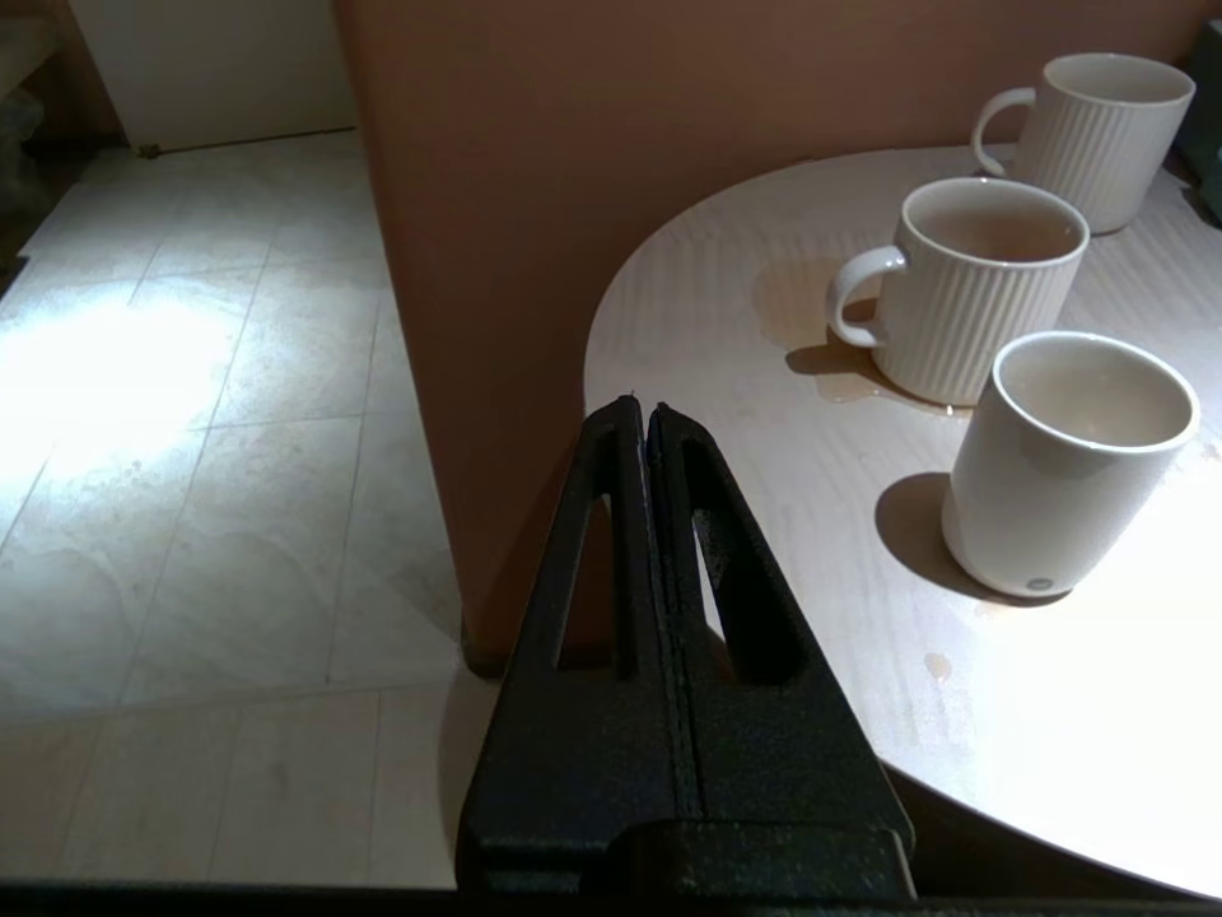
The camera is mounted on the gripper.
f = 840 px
camera to the smooth white cup located at (1086, 415) distance pls
(Unit: centimetres) Reply in plain English.
Roughly 37.7 cm.
The smooth white cup located at (1086, 415): how long? (Unit: centimetres) Reply in plain English.
close to 12.1 cm
